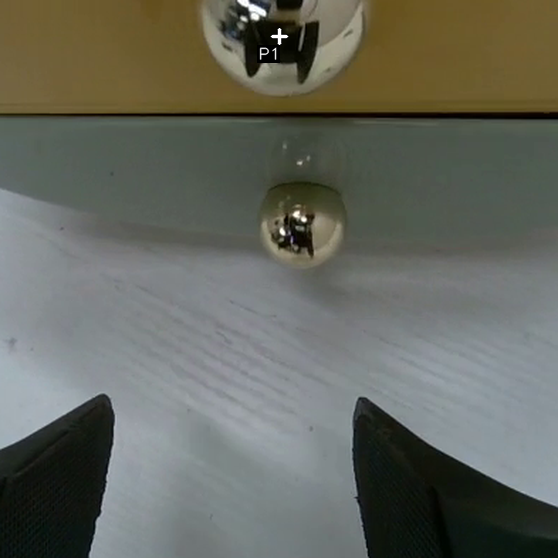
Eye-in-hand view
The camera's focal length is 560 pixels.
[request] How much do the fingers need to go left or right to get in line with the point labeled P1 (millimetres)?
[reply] right: 9
